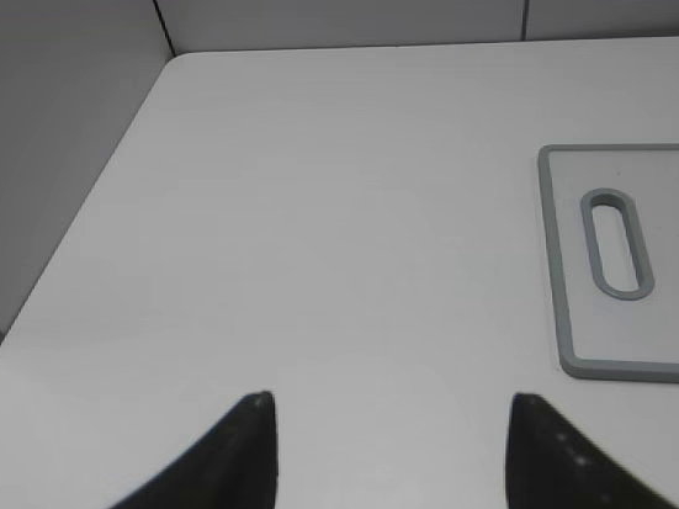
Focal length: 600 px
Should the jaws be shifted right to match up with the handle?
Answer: yes
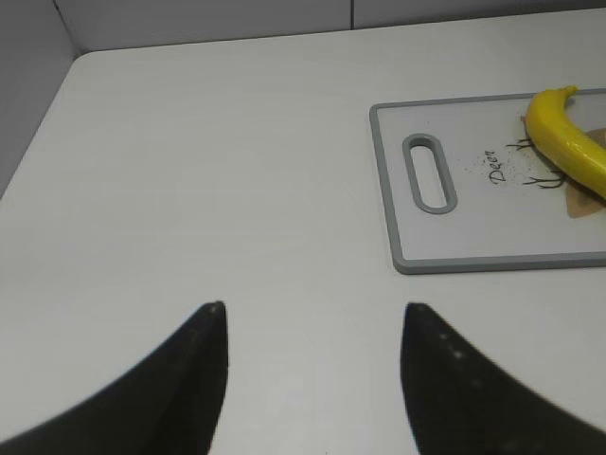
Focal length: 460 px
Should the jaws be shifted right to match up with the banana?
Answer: yes
